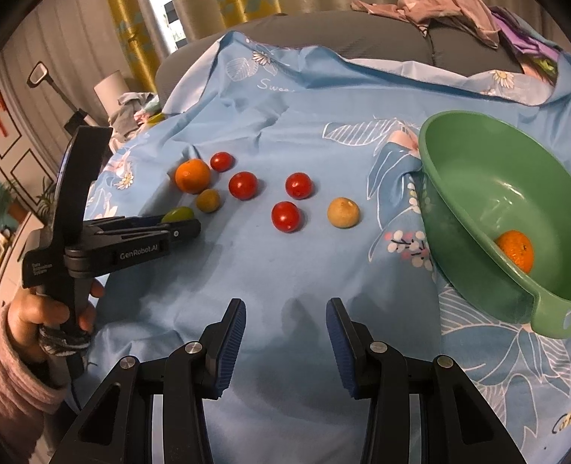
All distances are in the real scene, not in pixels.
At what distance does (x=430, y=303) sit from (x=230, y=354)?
0.366 feet

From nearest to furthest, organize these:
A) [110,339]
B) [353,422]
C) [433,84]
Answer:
[353,422] < [110,339] < [433,84]

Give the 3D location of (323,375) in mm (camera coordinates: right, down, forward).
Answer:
(23, 87, 120)

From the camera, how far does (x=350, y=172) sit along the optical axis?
23.8cm

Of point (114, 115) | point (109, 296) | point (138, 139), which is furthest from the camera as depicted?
point (114, 115)

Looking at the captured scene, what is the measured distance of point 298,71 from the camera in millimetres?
414

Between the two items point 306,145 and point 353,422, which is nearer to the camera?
point 353,422

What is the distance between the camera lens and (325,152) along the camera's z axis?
26.0 centimetres

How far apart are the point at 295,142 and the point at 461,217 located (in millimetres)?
219

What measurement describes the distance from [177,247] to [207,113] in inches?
14.10

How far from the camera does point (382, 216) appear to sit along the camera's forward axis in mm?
191

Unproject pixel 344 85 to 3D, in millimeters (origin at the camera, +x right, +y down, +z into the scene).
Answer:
(129, -329, 429)

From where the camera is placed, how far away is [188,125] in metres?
0.431

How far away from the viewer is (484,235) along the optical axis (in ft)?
0.271

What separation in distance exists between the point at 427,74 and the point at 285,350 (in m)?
0.554

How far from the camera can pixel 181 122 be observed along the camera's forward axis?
425 millimetres

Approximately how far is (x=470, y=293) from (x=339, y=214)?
0.393 ft

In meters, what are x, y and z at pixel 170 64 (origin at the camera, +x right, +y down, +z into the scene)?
(-0.344, -0.506, 0.495)

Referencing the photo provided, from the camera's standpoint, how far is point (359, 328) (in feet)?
0.292

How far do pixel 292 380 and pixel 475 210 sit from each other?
0.733ft

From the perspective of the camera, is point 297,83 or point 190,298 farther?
point 297,83

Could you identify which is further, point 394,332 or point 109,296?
point 109,296

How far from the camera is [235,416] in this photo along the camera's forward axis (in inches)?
4.41
